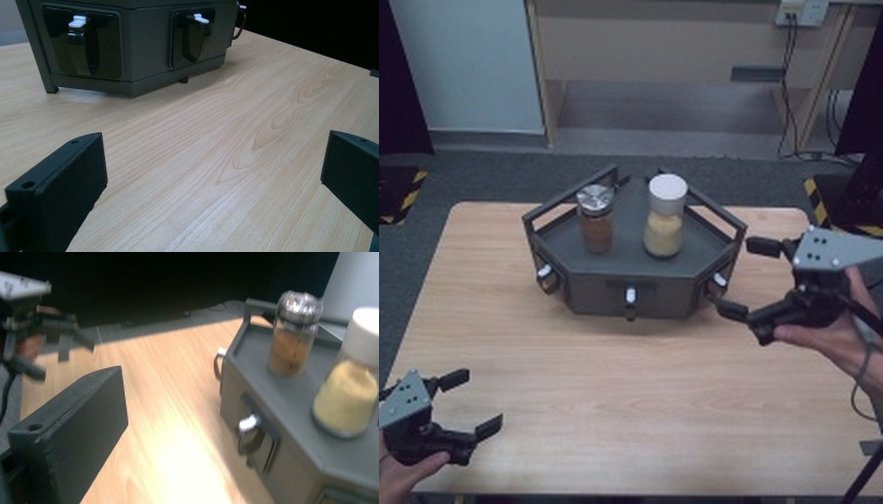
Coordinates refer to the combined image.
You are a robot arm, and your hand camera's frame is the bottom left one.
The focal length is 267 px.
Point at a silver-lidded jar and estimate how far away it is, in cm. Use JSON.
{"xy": [292, 331], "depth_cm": 40.9}
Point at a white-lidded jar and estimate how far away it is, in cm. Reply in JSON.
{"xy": [361, 373], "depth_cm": 31.7}
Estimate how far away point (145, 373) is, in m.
0.586
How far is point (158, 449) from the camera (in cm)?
43.7
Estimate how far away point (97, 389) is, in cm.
7.8
